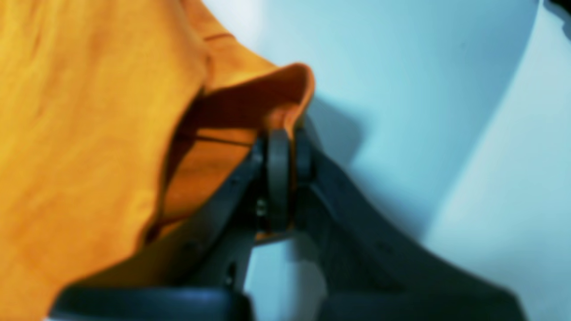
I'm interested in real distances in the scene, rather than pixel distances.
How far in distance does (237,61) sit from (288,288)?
0.381ft

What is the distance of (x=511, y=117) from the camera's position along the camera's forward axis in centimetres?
14.1

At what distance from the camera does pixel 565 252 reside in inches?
5.15

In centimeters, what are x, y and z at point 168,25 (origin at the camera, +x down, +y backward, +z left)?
(-7.0, -12.6, 6.1)

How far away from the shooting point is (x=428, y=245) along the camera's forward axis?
0.413 ft

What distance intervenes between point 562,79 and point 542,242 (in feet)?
0.334

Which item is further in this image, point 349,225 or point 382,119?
point 382,119

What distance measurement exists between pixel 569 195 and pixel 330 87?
0.491ft

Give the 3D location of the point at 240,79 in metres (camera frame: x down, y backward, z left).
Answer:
(-0.040, -0.121, 0.023)

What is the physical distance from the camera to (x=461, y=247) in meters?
0.127

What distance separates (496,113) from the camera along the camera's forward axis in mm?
141

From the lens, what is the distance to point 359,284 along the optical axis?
6.1 cm

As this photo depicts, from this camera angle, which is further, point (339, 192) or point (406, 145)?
point (406, 145)

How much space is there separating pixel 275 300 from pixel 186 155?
0.083 m

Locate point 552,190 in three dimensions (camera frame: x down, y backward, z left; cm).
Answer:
(1.7, -13.6, -15.1)

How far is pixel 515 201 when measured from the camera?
5.25 inches

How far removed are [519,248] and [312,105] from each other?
13.6 centimetres

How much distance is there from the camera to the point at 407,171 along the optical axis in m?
0.133

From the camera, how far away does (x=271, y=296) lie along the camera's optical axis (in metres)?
0.116

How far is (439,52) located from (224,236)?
16.1 centimetres

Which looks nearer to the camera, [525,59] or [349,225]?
[349,225]
